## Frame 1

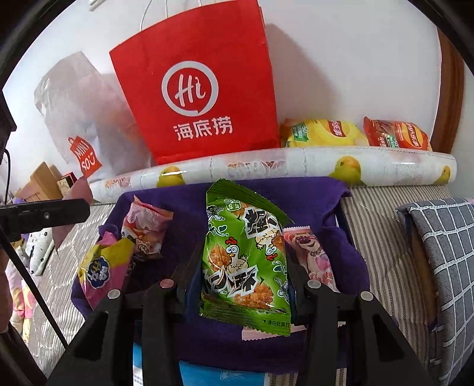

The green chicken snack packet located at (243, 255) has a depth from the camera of 3 in.
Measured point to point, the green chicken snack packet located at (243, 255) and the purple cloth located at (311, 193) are 6 in apart.
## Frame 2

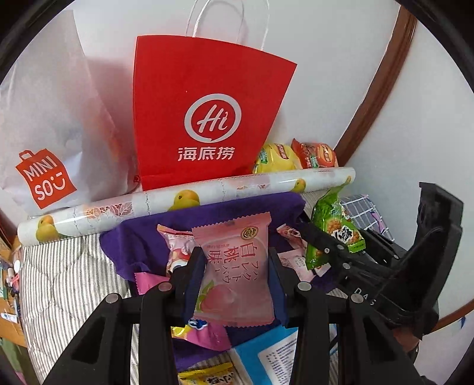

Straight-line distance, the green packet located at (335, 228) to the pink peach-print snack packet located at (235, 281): 5 in.
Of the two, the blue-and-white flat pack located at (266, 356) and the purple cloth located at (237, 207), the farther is the purple cloth.
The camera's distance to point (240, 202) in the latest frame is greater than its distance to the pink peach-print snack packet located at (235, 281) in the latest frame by 9 in.
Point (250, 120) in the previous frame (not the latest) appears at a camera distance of 9 in.
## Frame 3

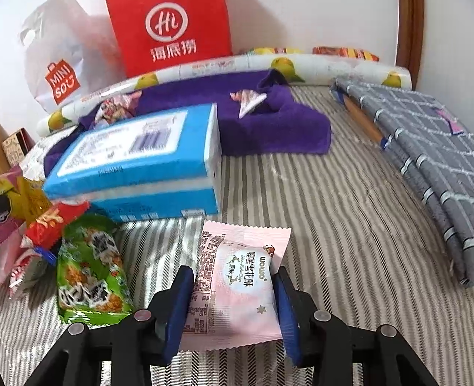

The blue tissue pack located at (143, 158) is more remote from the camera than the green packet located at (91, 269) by 1 in.
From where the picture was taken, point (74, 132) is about 12 in away.
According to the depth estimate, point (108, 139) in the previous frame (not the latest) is 8 in from the camera.
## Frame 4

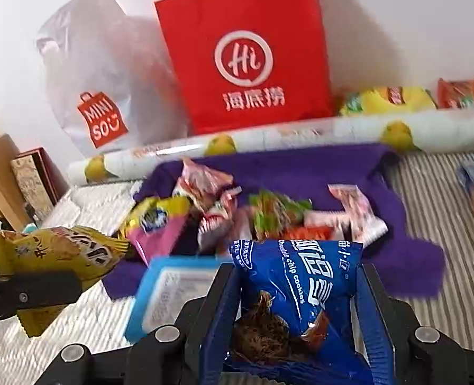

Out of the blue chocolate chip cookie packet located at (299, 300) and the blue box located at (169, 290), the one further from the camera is the blue box.
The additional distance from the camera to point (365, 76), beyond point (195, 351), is 18 in.
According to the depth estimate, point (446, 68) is 18 in from the camera.
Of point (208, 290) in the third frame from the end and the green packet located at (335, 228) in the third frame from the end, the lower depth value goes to point (208, 290) in the third frame from the end.
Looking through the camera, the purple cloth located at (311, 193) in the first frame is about 8 in away.
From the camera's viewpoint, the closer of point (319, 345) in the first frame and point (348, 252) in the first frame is point (319, 345) in the first frame.
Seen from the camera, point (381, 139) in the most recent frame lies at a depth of 16 in.
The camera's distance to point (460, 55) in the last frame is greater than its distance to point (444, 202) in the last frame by 4 in.
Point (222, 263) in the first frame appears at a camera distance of 3 in.
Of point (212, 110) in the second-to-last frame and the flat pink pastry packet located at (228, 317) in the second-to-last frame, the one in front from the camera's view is the flat pink pastry packet located at (228, 317) in the second-to-last frame.
